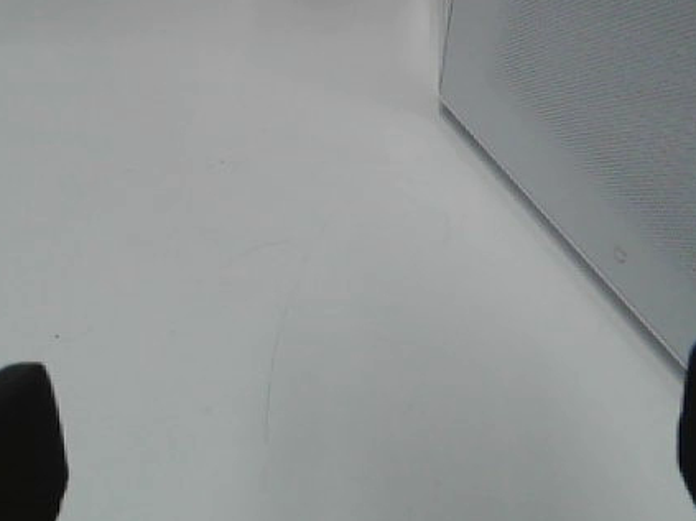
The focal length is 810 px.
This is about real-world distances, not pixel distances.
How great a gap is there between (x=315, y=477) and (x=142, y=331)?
12.4 cm

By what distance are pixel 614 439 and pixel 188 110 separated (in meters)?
0.34

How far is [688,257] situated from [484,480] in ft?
0.47

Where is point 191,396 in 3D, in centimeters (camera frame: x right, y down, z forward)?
(-7.7, 6.8, 40.8)

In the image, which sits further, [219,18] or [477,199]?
[219,18]

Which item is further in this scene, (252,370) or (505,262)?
(505,262)

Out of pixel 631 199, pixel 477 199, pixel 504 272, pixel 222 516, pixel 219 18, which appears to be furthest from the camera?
pixel 219 18

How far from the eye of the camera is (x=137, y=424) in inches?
15.66

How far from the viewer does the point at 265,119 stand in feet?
1.78

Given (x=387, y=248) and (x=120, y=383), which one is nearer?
(x=120, y=383)

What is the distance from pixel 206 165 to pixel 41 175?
99 millimetres

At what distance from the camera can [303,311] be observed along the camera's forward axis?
1.449ft

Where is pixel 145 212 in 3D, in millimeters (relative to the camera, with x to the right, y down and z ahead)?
(-120, -28, 486)

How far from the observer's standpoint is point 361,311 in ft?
1.45

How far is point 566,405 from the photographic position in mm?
407

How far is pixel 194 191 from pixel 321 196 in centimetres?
7.7

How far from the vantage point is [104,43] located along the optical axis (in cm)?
59.0

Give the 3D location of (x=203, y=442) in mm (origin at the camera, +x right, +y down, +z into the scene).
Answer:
(-69, 87, 392)

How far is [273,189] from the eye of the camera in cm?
50.0

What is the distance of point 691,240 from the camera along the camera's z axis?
1.219ft

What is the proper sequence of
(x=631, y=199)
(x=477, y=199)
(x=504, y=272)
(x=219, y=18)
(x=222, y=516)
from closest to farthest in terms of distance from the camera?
(x=222, y=516) → (x=631, y=199) → (x=504, y=272) → (x=477, y=199) → (x=219, y=18)

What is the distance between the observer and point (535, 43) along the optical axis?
0.42m

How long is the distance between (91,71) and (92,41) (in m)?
0.04
